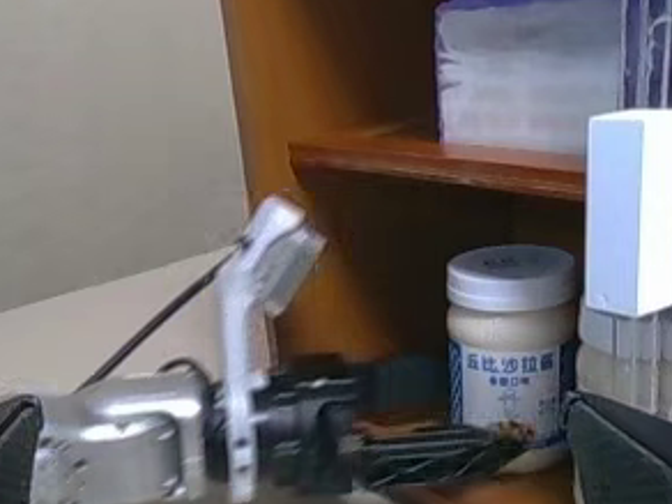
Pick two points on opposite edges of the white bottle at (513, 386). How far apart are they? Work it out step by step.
Physical size: about 10.2 cm
Endpoints: (513, 247), (513, 472)
Size in the image = 472 - 247 = 225 px
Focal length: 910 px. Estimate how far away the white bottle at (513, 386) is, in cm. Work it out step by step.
Depth = focal length * physical size / size in the image = 910 * 10.2 / 225 = 41.3 cm
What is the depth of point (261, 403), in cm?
39.2
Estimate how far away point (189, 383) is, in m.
0.400
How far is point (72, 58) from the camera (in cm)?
96.0
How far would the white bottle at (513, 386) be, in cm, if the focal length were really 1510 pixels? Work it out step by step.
Depth = focal length * physical size / size in the image = 1510 * 10.2 / 225 = 68.5 cm
